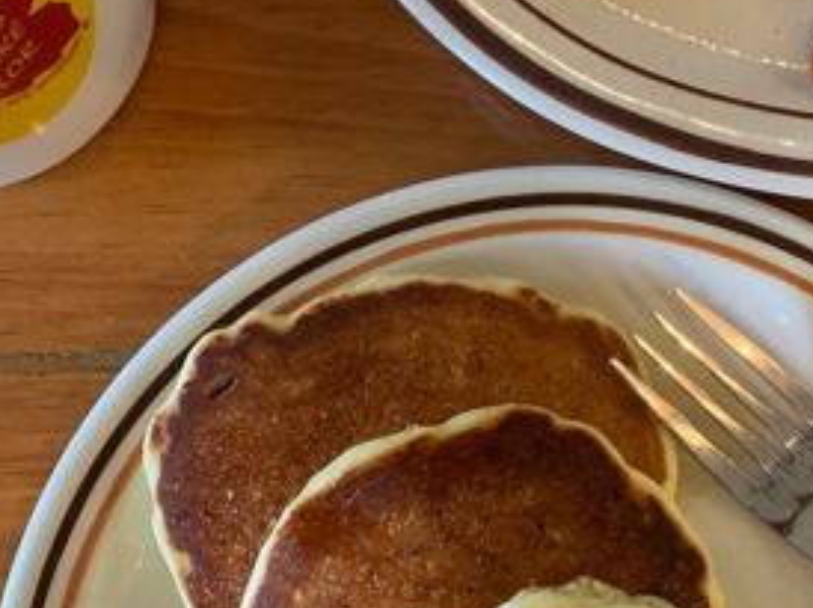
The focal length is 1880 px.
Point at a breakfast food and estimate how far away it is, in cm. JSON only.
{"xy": [440, 556], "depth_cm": 36.6}
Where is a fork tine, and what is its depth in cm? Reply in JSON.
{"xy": [710, 455], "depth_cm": 39.7}
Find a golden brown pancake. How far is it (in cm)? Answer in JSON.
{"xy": [360, 395], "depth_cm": 38.6}
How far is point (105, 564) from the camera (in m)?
0.395
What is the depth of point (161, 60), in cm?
42.5
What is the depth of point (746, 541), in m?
0.404
